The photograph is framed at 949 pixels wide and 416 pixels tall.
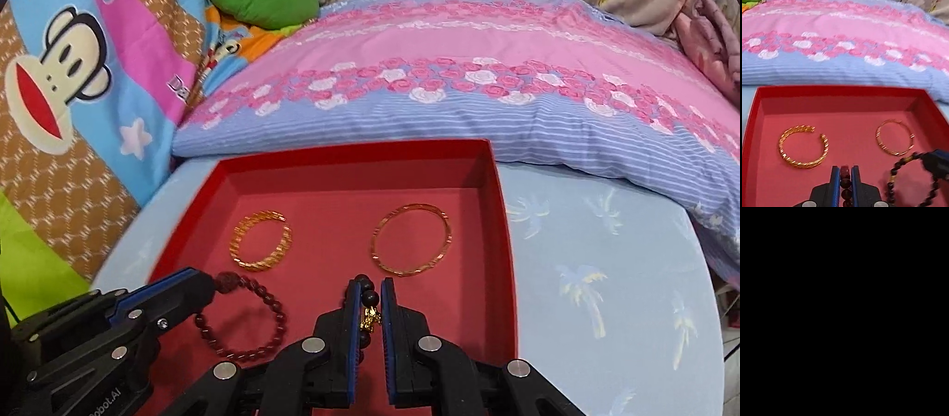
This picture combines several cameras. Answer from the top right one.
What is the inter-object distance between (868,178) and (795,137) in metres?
0.102

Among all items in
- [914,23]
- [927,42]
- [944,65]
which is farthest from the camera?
[914,23]

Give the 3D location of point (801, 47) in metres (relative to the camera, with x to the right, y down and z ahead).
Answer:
(-0.085, -0.110, 0.331)

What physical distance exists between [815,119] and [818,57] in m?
0.121

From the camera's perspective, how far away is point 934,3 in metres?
0.899

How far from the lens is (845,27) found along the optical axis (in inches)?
17.99

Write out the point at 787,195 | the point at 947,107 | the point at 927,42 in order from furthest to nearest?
the point at 927,42 → the point at 947,107 → the point at 787,195

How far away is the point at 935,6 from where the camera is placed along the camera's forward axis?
91.4 centimetres

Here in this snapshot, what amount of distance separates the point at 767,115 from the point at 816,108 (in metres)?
0.069

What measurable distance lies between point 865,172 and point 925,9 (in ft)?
3.678

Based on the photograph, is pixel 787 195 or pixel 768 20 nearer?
pixel 787 195

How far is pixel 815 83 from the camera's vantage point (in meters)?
0.282

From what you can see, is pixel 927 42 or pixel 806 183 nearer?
pixel 806 183

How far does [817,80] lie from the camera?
281 mm

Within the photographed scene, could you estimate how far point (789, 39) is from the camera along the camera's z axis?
13.87 inches

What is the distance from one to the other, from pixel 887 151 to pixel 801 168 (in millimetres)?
109

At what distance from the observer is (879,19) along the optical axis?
0.610m

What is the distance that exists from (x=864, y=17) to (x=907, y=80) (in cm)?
38.9

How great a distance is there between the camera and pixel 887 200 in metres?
0.169

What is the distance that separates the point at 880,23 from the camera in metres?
0.556

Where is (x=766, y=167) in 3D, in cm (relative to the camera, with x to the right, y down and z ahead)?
(-8.8, 6.9, 17.7)

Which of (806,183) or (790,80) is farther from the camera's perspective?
(790,80)

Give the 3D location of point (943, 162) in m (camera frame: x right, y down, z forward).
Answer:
(0.084, 0.048, 0.132)
